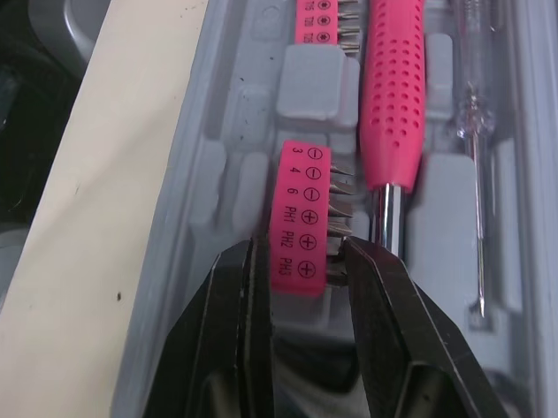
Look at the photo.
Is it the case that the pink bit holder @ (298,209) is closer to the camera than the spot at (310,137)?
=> Yep.
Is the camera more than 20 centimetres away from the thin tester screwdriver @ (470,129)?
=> Nope.
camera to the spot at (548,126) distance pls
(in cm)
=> 10.9
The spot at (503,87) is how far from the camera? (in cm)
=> 11.8
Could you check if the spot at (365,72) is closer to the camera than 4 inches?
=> Nope.
